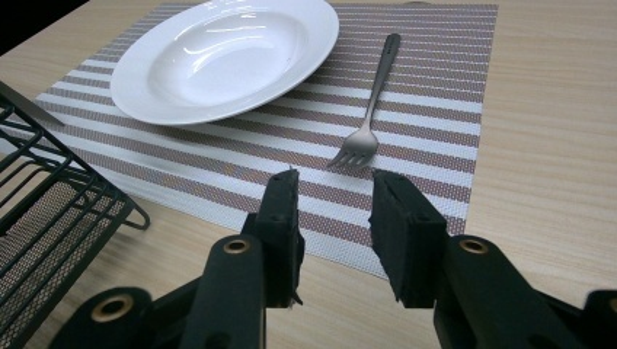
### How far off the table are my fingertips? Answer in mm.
78 millimeters

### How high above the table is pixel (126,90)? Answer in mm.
32 millimeters

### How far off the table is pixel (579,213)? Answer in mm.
0 millimeters

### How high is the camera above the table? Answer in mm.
171 millimeters

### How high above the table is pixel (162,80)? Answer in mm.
17 millimeters

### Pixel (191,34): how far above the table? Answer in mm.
24 millimeters

